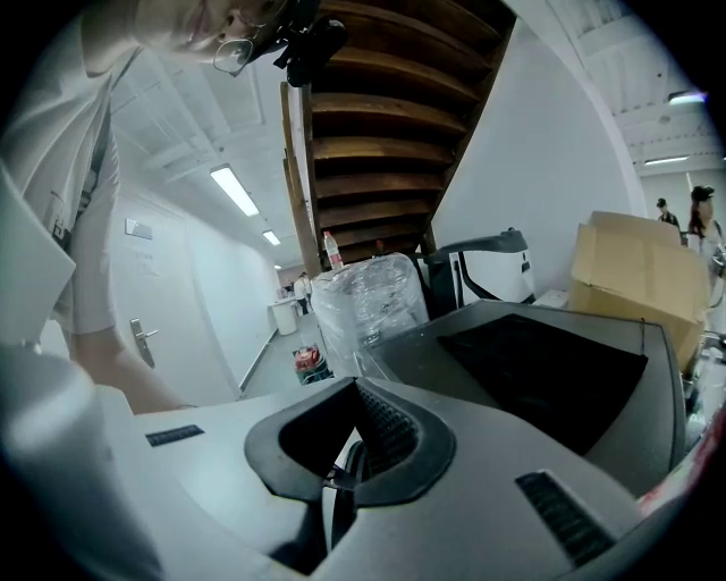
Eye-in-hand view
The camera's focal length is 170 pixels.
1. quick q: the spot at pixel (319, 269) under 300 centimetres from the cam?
Yep
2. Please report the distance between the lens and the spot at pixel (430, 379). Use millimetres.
Roughly 272 millimetres
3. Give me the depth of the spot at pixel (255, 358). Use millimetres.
Roughly 2252 millimetres
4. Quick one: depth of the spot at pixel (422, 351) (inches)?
Roughly 14.5 inches
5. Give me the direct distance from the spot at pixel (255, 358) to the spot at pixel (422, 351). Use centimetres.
Roughly 269.4 centimetres
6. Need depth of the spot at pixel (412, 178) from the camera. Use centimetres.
Roughly 122.4 centimetres
